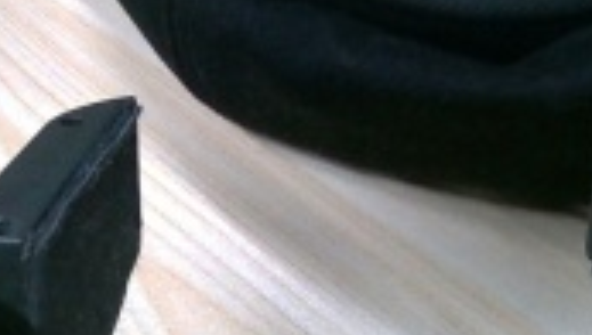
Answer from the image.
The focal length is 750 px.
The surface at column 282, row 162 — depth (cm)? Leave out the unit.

16.7

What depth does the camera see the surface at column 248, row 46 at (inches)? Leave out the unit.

5.8

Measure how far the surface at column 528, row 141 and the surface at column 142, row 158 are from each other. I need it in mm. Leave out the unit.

88

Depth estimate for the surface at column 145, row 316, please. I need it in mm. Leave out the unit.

153

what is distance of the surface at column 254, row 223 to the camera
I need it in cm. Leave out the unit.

16.0

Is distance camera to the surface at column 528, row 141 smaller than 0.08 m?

no

